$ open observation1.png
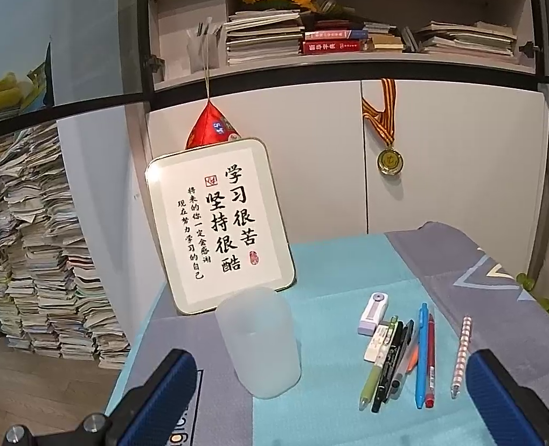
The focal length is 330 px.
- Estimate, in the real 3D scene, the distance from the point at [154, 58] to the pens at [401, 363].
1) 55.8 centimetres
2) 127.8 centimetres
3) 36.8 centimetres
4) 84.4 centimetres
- 4) 84.4 centimetres
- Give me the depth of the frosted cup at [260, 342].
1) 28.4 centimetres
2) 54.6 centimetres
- 1) 28.4 centimetres
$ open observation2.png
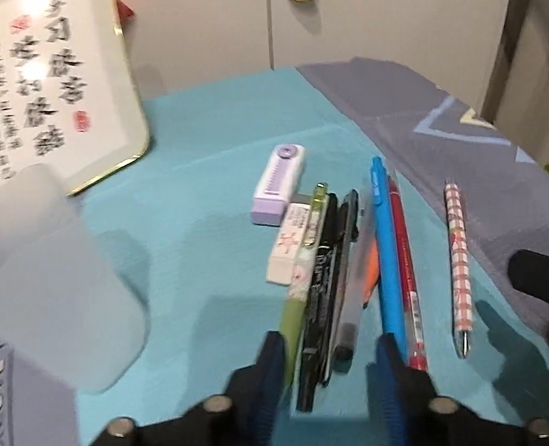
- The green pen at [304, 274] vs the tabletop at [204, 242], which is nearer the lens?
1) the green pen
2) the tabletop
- 1) the green pen
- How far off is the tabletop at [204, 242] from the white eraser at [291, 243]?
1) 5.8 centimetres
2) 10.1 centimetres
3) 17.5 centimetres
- 1) 5.8 centimetres
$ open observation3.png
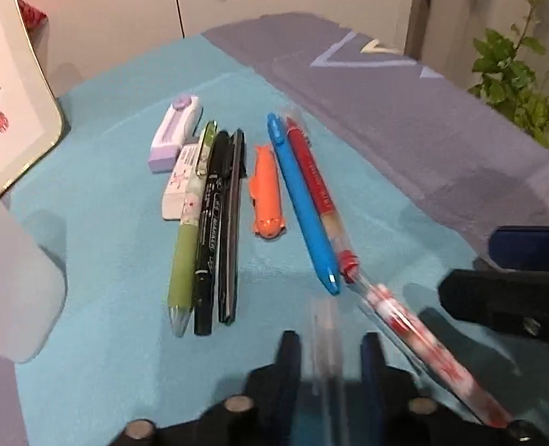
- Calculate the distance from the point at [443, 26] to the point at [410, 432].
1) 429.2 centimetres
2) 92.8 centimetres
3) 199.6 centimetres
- 2) 92.8 centimetres
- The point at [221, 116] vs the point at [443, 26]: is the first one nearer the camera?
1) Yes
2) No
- 1) Yes
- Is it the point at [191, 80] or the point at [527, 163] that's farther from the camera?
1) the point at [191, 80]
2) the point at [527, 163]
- 1) the point at [191, 80]
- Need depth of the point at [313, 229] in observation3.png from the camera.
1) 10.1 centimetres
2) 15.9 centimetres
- 2) 15.9 centimetres
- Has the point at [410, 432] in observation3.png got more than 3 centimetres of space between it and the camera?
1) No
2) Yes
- 2) Yes
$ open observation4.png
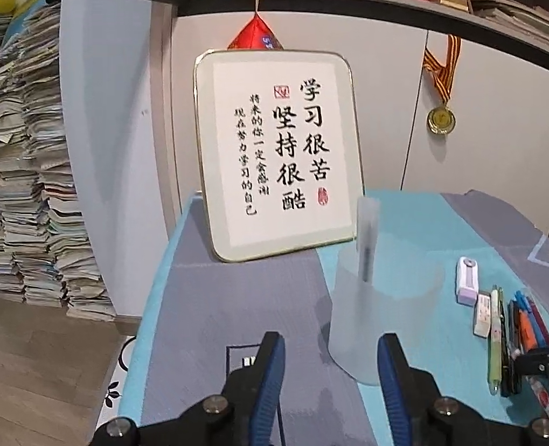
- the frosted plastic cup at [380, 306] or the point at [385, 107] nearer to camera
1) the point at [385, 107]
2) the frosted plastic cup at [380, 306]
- 2) the frosted plastic cup at [380, 306]
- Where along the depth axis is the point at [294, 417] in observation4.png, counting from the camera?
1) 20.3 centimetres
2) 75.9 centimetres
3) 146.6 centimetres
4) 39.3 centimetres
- 1) 20.3 centimetres
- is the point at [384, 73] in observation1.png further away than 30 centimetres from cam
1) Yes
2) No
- 1) Yes
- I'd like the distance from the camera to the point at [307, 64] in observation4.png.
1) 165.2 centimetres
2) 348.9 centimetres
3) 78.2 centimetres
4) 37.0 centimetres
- 4) 37.0 centimetres
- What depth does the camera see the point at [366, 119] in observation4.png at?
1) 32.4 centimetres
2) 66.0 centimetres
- 2) 66.0 centimetres
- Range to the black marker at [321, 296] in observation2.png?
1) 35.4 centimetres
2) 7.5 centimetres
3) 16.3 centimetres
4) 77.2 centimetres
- 3) 16.3 centimetres
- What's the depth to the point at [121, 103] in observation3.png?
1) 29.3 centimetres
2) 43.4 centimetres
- 1) 29.3 centimetres
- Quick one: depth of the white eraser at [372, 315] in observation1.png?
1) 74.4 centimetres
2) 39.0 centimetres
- 2) 39.0 centimetres
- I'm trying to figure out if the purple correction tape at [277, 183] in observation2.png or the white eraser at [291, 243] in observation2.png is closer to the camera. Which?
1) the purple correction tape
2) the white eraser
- 2) the white eraser
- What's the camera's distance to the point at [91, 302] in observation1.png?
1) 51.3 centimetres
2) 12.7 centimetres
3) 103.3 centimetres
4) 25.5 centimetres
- 3) 103.3 centimetres
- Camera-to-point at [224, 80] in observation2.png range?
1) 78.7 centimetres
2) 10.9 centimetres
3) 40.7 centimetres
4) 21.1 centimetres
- 3) 40.7 centimetres
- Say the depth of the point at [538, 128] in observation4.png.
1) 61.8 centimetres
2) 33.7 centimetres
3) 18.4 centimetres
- 1) 61.8 centimetres
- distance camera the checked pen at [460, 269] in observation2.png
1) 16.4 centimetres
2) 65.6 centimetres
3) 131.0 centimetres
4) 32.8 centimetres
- 1) 16.4 centimetres
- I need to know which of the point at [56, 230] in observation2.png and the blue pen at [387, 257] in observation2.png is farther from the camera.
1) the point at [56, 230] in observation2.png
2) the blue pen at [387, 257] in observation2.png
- 2) the blue pen at [387, 257] in observation2.png
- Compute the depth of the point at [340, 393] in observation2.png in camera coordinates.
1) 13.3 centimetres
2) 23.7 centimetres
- 1) 13.3 centimetres
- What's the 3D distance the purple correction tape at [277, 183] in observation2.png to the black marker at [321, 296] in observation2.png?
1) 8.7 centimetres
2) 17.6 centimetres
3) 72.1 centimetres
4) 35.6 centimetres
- 1) 8.7 centimetres
